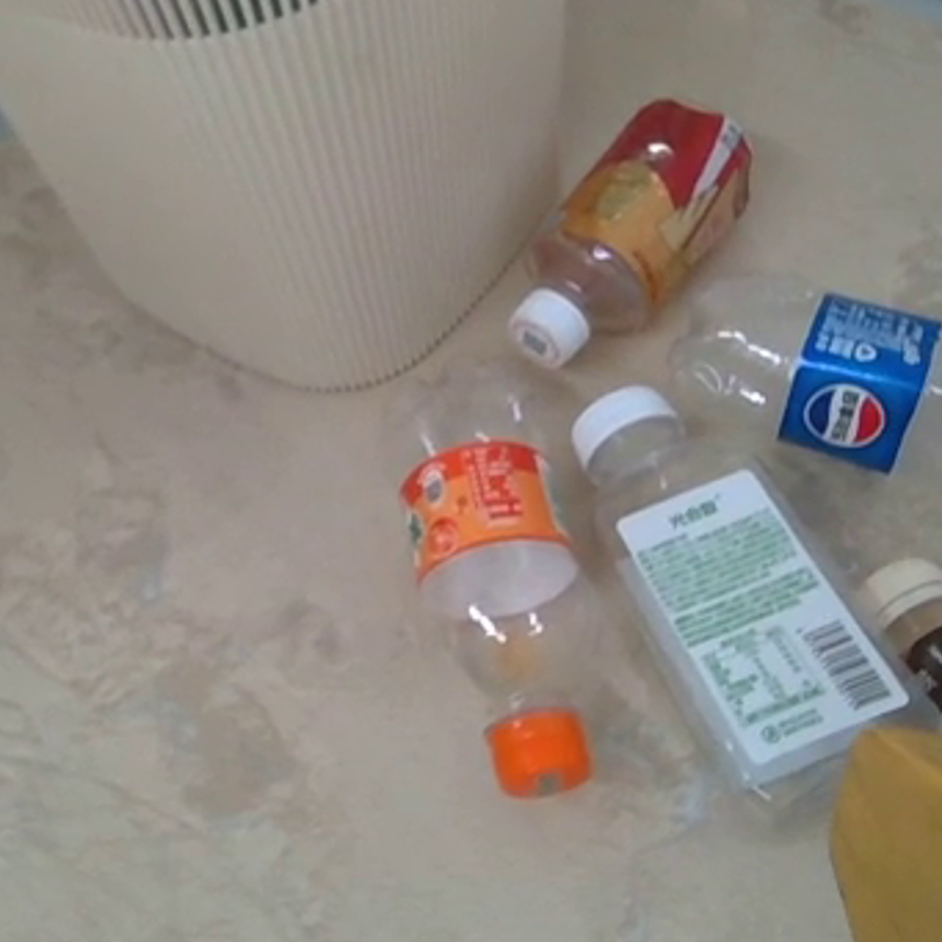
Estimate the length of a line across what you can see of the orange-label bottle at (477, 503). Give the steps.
Physical span ~ 5.1 cm
Endpoints: (409, 519), (549, 487)
Span in the image = sqrt((549 - 409)**2 + (519 - 487)**2) = 144 px
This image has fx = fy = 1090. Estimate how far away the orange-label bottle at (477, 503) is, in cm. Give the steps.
Distance from the camera = focal length * physical span / span in the image = 1090 * 5.1 / 144 = 38.6 cm
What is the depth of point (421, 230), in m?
0.434
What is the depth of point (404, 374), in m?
0.494
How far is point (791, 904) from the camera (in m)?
0.335
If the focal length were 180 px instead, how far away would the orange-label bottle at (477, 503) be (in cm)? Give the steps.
Distance from the camera = focal length * physical span / span in the image = 180 * 5.1 / 144 = 6.4 cm
